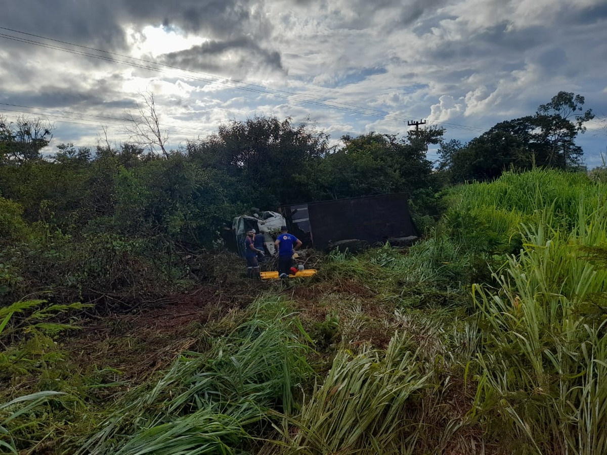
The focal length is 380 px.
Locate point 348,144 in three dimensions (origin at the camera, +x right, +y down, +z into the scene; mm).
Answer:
(3078, -5657, 26078)

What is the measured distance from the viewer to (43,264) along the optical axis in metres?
5.50

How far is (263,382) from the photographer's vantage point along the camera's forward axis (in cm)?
276

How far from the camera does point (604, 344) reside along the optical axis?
2.29m

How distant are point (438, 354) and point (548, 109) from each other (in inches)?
1390

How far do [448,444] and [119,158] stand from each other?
45.2 feet

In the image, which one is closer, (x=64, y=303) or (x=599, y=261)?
(x=599, y=261)

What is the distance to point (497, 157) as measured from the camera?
28.1 m

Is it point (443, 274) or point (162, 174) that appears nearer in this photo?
point (443, 274)

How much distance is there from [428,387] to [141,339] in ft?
9.58

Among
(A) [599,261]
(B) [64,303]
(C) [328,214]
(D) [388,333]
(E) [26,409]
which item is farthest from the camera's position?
(C) [328,214]

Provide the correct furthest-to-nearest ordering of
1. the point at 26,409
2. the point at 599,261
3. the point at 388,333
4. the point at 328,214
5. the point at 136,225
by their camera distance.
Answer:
the point at 328,214, the point at 136,225, the point at 388,333, the point at 599,261, the point at 26,409

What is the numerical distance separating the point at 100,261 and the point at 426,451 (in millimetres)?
5141

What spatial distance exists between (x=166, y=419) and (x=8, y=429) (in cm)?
83

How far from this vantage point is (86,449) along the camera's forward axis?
2076 mm

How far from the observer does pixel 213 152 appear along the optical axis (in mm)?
13711

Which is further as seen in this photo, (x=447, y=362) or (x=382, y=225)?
(x=382, y=225)

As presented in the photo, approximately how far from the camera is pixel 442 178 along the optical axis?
16.2 metres

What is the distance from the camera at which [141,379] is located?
2990 millimetres

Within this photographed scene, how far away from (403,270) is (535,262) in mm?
3653

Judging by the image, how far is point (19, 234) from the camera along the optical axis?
24.1 ft

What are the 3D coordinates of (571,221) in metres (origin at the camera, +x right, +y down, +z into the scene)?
(4.10, -0.09, 5.86)

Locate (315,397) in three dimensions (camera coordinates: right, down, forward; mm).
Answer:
(79, 1088, 2451)
